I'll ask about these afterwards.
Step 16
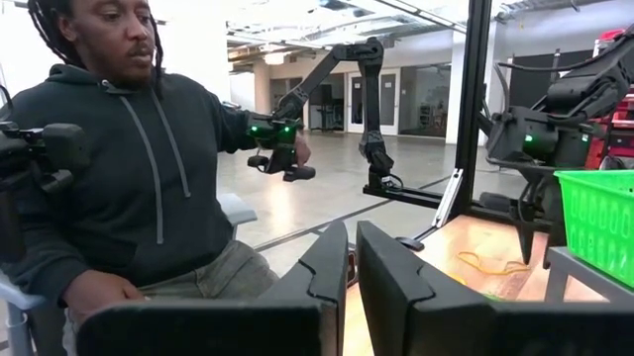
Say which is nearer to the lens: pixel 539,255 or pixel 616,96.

Pretty sure it's pixel 616,96.

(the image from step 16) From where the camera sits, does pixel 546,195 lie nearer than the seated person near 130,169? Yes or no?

Yes

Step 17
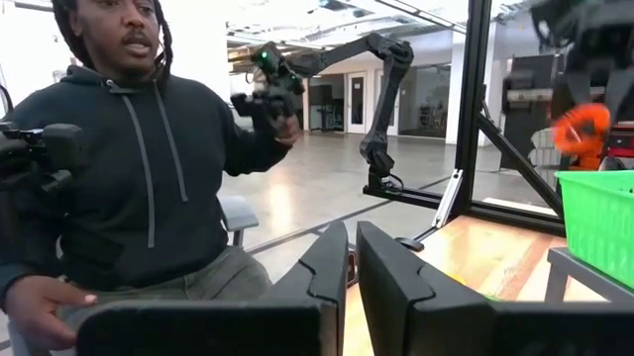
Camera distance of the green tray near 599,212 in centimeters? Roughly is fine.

20 cm.

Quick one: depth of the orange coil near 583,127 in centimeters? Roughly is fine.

35 cm from the camera.

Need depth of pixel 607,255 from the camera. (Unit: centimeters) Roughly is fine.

I'd say 20 cm.

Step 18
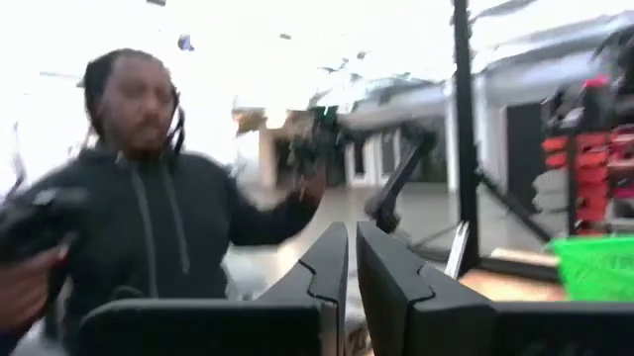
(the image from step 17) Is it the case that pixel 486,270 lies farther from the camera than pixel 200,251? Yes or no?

No

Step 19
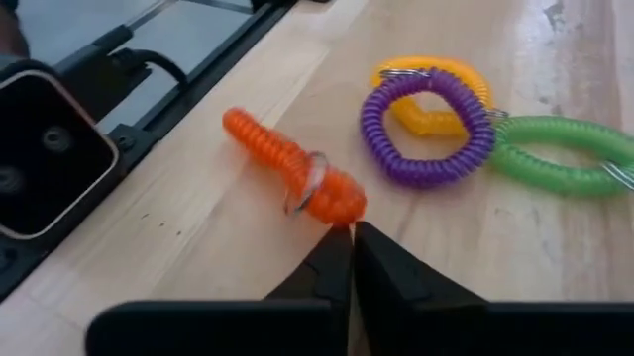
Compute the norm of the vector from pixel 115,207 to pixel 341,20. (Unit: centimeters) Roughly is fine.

Around 16 cm.

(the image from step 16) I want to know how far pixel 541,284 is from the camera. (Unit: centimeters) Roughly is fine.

Depth: 46 cm.

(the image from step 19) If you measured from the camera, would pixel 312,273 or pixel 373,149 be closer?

The nearer one is pixel 312,273.

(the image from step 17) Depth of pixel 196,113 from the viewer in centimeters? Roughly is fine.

Approximately 60 cm.

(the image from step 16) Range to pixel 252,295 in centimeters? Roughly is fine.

About 65 cm from the camera.

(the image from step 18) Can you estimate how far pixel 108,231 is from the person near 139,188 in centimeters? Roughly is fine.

About 9 cm.

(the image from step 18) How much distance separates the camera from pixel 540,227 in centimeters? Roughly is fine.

I'd estimate 64 cm.

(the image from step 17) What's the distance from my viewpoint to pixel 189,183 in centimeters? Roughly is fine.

59 cm, roughly.

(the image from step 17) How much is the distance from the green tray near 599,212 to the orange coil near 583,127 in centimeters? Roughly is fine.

Straight line: 20 cm.

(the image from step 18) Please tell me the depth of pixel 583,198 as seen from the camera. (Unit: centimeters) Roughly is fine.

Looks like 209 cm.

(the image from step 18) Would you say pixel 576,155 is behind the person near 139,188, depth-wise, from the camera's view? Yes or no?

Yes

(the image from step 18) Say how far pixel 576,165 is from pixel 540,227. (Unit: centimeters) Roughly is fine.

That's roughly 198 cm.

